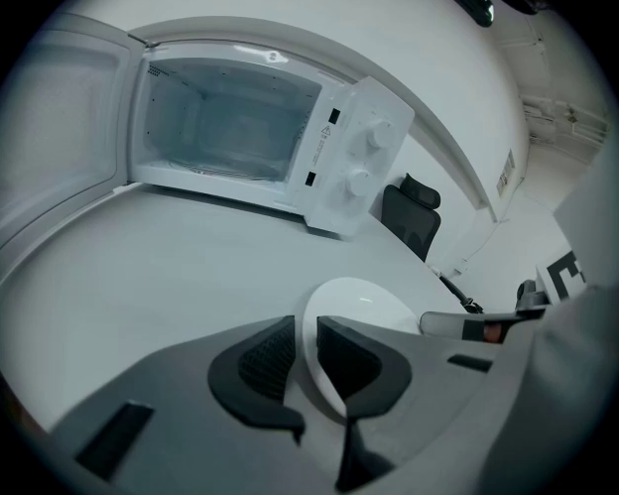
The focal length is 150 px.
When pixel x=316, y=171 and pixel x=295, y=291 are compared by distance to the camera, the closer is pixel x=295, y=291.
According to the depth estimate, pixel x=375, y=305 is 15.7 cm from the camera.
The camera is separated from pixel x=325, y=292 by 14.5 cm.
